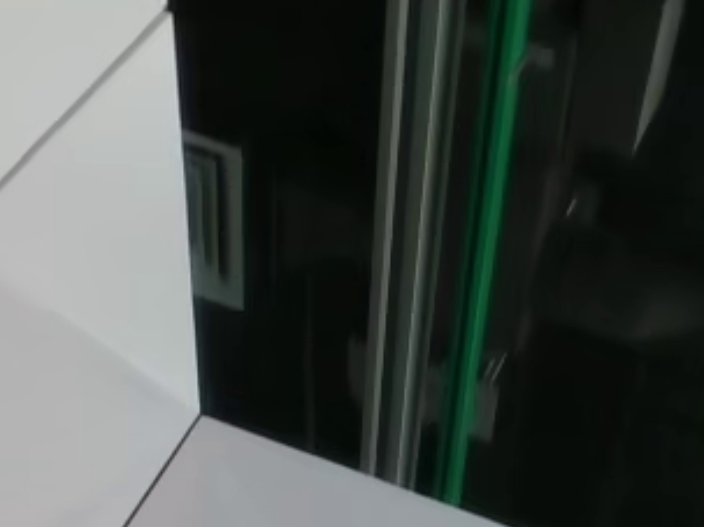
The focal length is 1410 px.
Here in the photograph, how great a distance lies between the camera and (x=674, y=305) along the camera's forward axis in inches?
126.27

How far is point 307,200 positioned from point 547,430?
1.00 m

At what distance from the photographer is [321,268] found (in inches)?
131.97

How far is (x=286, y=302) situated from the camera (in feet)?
11.47

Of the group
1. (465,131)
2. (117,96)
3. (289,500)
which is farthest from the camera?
(465,131)

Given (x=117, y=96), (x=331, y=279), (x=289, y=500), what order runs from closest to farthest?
(x=117, y=96) < (x=289, y=500) < (x=331, y=279)

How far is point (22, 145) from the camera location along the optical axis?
767 millimetres

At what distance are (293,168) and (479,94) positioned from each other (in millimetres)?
571

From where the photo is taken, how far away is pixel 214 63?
3024 mm

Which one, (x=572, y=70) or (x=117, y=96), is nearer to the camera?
(x=117, y=96)

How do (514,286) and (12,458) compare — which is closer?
(12,458)

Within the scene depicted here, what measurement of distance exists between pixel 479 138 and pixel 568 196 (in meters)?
0.39

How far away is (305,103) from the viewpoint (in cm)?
299.7

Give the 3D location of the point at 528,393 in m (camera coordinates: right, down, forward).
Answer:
(0.456, 0.339, 3.639)

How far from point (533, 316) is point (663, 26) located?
38.71 inches

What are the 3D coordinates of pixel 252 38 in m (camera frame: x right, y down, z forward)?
(-0.202, -0.461, 2.933)

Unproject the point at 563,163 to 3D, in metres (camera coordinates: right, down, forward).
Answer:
(0.454, -0.216, 3.020)

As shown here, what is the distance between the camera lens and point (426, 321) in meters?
3.19

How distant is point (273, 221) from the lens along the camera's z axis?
3.30 metres

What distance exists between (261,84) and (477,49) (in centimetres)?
54.8

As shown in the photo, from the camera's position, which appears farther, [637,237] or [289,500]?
[637,237]

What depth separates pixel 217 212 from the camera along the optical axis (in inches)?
132.12

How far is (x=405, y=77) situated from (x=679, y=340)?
1081 mm
